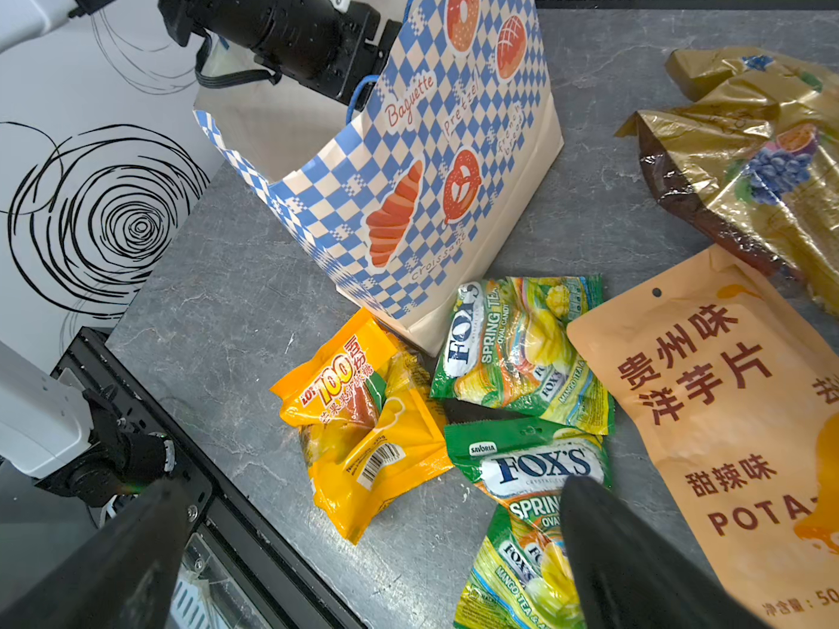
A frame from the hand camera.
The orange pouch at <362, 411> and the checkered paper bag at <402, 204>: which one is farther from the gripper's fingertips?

The orange pouch.

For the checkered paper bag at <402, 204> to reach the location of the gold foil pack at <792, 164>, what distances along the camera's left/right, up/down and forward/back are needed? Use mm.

307 mm to the right; 36 mm up; 47 mm forward.

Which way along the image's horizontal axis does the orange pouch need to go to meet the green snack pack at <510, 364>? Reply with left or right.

Right.

